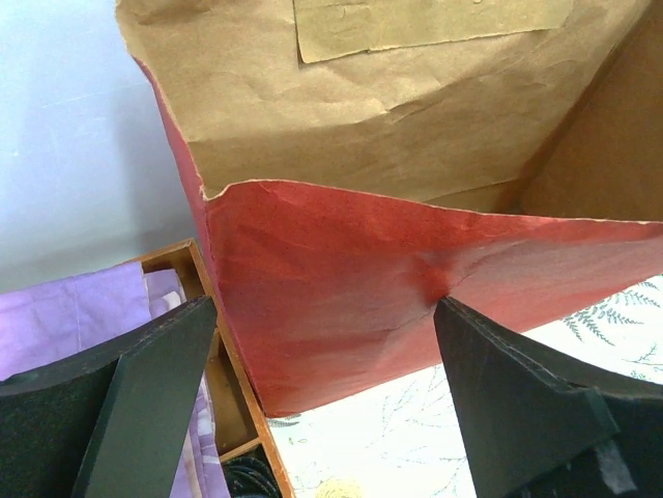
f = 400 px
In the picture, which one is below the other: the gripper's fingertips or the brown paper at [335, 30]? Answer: In the picture, the gripper's fingertips are below the brown paper at [335, 30].
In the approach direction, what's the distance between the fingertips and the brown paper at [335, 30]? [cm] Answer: The brown paper at [335, 30]: 12.9 centimetres.
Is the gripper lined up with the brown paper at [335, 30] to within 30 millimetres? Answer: No.
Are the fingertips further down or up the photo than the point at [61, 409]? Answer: In the photo, the fingertips appear further up.
